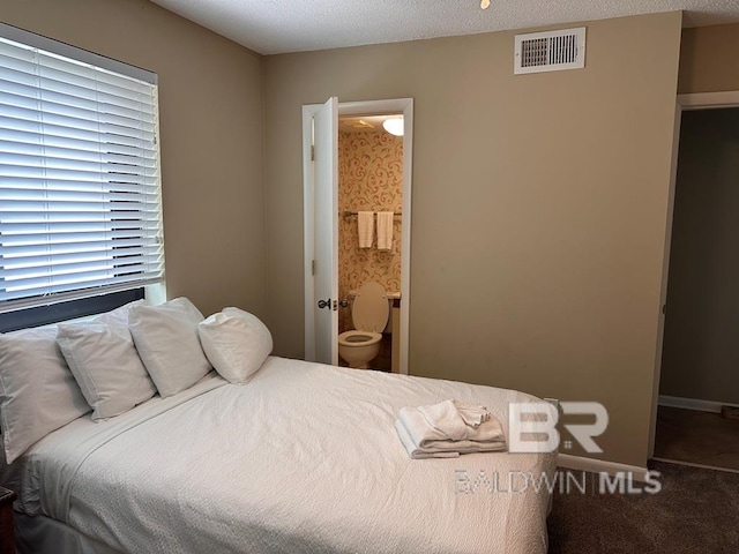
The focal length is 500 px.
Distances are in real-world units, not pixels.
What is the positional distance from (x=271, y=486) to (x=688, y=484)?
8.33ft

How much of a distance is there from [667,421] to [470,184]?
2441 mm

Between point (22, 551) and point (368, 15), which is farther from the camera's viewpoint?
point (368, 15)

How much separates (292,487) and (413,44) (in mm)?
2615

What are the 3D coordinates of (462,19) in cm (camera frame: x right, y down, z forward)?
(50, -140, 269)

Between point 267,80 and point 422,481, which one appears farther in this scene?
point 267,80

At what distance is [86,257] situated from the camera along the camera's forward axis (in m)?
2.27

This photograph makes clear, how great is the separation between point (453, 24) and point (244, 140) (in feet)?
4.81

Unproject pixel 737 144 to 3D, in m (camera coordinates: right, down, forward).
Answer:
(2.77, -1.00, 3.74)

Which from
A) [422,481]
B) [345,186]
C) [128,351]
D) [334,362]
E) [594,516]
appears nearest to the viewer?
[422,481]

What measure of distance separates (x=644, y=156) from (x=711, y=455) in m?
2.00

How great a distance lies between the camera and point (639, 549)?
89.4 inches

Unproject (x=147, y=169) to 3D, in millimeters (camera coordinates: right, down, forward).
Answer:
(-1144, -555, 2551)

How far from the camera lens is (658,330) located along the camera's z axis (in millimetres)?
2826

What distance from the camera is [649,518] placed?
8.18ft

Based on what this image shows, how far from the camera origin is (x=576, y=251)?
2.86 metres

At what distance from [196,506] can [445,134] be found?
2405 mm

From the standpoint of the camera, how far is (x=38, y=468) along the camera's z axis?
1.71m

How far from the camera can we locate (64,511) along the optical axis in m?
1.66

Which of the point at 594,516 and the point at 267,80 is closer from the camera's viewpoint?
the point at 594,516

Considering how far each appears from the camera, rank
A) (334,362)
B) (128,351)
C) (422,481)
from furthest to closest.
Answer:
(334,362)
(128,351)
(422,481)

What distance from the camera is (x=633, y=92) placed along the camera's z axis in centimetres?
267

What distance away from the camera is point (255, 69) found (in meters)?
3.35
